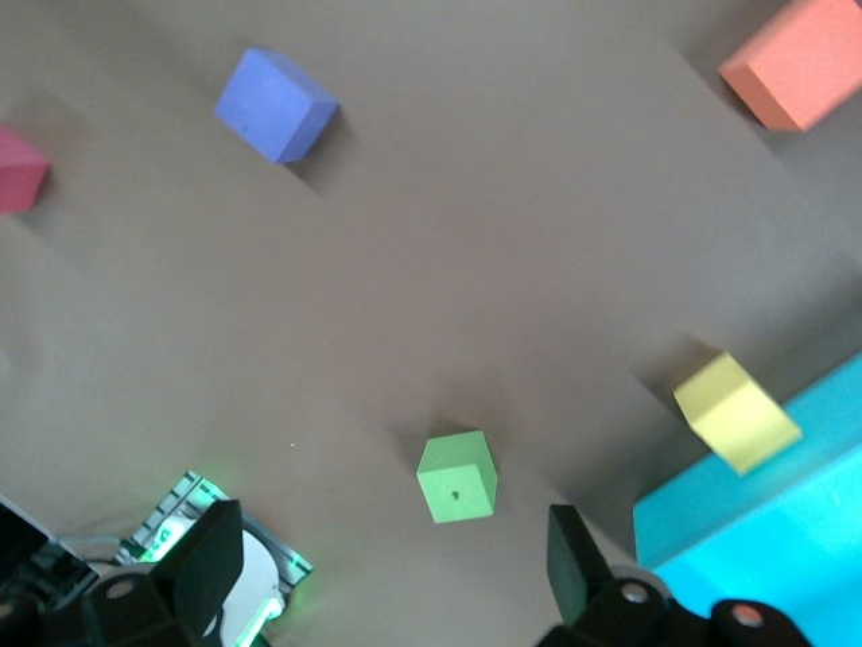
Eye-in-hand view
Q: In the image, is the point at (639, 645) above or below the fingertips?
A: The point at (639, 645) appears below the fingertips in the image.
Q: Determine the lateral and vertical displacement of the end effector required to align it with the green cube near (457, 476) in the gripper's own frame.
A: The gripper should go 35 mm to the right and 119 mm down.
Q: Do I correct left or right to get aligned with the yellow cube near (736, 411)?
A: The yellow cube near (736, 411)? right.
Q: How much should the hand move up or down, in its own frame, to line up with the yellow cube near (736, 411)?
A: Move 40 mm down.
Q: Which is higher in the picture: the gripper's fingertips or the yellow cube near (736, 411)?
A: In the picture, the yellow cube near (736, 411) appears higher than the gripper's fingertips.
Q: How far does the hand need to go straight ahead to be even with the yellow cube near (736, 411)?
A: About 251 mm, forward only.
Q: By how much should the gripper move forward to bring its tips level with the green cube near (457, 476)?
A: That'd be 314 mm.
